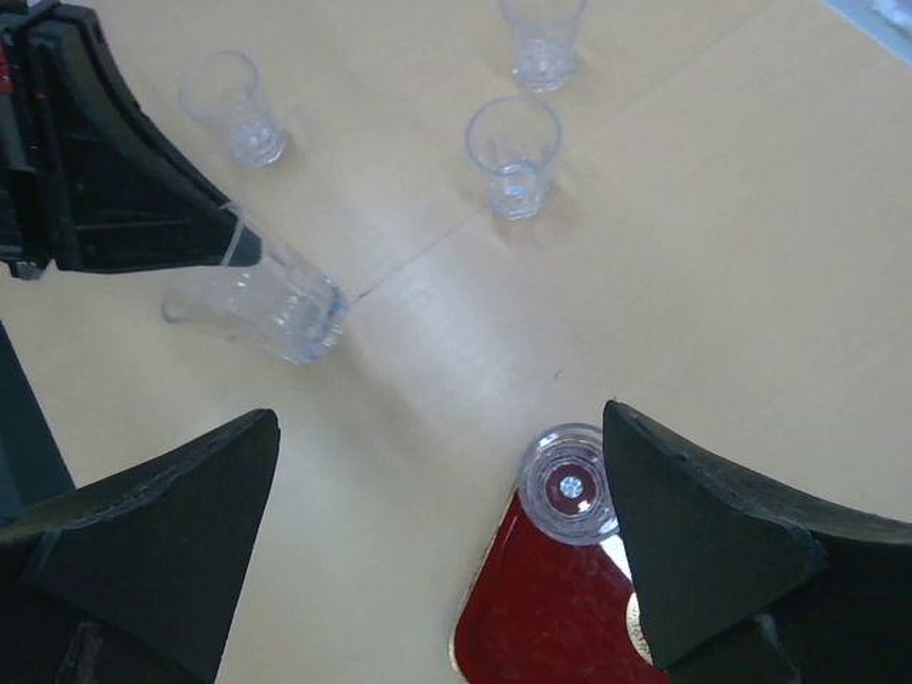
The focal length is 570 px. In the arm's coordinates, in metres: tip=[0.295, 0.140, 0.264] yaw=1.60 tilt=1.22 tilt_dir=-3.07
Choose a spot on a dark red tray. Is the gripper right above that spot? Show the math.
Dark red tray: pixel (543, 620)
Going straight down, the gripper lands at: (493, 497)
Error right in the picture ≈ 0.030 m
Error up in the picture ≈ -0.075 m
Picture right, in the arm's axes = (cos(yaw), sin(yaw)) = (cos(1.60), sin(1.60)) = (-0.029, 1.000)
Picture up, in the arm's axes = (-sin(yaw), cos(yaw)) = (-1.000, -0.029)
Move = error right × picture right + error up × picture up = 0.030 × (-0.029, 1.000) + (-0.075) × (-1.000, -0.029) = (0.074, 0.032) m
Goal = tip + move = (0.295, 0.140) + (0.074, 0.032) = (0.369, 0.172) m
Length of the move = √(0.074² + 0.032²) = 0.081 m
Lined up (within 0.02 m)? 0.081 ≥ 0.02, so no
